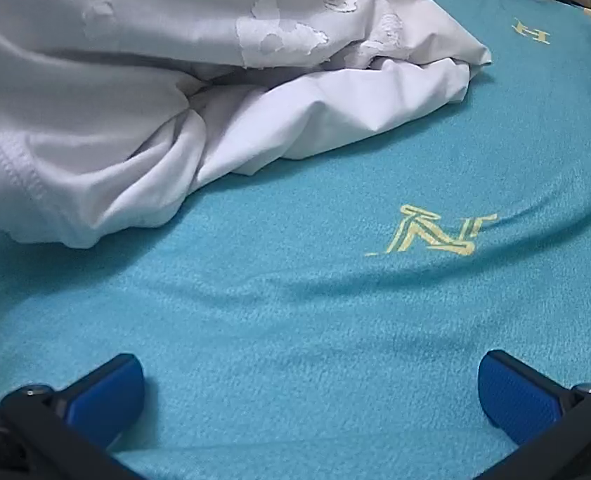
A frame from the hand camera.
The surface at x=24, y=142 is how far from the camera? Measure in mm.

~162 mm

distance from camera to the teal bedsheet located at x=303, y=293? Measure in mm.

~177 mm

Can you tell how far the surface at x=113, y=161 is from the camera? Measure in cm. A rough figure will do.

~20 cm

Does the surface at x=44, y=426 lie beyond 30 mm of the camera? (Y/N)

Y

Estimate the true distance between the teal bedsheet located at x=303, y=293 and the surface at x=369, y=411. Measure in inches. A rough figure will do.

~2 in

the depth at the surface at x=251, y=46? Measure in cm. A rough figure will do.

~23 cm

